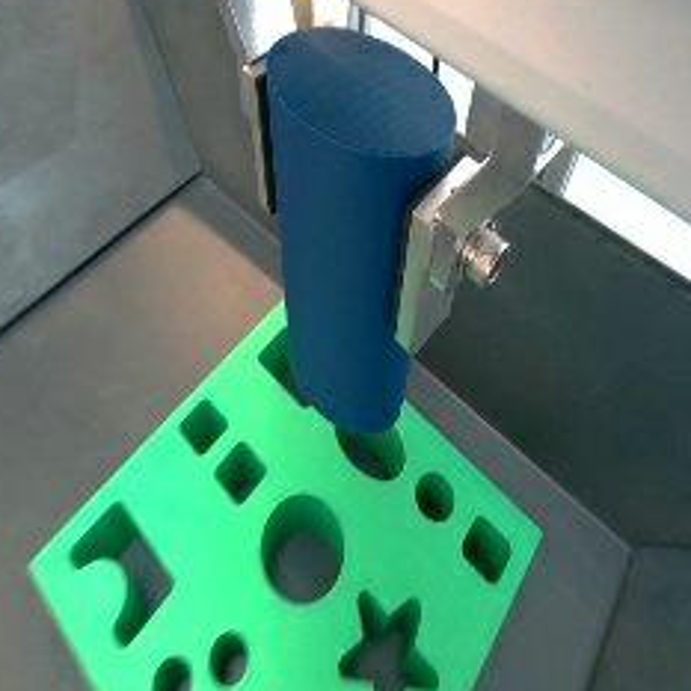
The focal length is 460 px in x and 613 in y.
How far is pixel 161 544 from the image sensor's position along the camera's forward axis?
0.935 ft

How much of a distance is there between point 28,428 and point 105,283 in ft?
0.409

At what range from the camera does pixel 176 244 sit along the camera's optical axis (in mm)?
470

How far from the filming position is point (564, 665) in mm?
317

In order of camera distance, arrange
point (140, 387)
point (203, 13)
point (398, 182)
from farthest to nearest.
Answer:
point (203, 13) → point (140, 387) → point (398, 182)

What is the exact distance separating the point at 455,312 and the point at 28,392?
365 mm

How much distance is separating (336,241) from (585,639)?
0.313 metres

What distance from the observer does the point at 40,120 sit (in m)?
0.427

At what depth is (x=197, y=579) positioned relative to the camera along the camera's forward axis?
0.278m

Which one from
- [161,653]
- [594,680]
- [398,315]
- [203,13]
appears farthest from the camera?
[203,13]

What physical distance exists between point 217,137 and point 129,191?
0.335 ft

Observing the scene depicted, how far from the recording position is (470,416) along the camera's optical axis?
0.400 meters

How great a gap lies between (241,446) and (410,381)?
0.530 feet

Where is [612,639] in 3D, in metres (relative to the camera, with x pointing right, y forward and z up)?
(0.181, 0.321, -0.150)

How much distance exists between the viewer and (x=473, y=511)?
0.310m

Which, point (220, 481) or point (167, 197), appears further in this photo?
point (167, 197)

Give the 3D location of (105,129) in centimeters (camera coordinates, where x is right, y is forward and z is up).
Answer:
(-24.7, 46.1, 16.7)

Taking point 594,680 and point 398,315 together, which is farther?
point 594,680

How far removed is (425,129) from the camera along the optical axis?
0.398 ft

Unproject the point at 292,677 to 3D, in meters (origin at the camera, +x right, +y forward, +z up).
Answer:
(-0.030, 0.258, -0.139)

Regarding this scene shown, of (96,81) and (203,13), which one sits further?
(96,81)

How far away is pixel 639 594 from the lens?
33.0cm

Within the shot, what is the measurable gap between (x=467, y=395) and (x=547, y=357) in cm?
7.5
